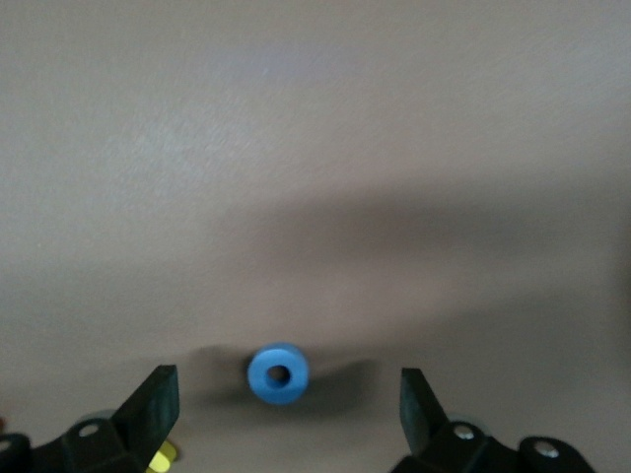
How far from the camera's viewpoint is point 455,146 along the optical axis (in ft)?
0.498

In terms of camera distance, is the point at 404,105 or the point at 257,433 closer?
the point at 404,105

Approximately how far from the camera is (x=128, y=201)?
0.521ft

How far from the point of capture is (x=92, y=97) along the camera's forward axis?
0.153 meters

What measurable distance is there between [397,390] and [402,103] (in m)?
0.121

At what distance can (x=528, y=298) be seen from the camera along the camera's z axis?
0.160m

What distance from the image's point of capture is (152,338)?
0.167 metres

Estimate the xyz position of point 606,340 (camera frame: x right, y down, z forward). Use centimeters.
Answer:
(12.3, 4.4, 16.1)

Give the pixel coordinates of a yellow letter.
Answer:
(161,457)

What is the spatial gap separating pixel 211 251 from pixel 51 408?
10.7 cm

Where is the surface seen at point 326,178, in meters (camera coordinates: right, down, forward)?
(0.004, -0.024, 0.155)

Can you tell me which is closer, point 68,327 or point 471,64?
point 471,64

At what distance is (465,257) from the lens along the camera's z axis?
0.158 meters

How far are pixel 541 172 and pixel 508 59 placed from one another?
0.152ft

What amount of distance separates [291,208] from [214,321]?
60 millimetres

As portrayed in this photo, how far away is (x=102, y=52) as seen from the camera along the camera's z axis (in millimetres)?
151

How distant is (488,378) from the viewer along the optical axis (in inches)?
6.50
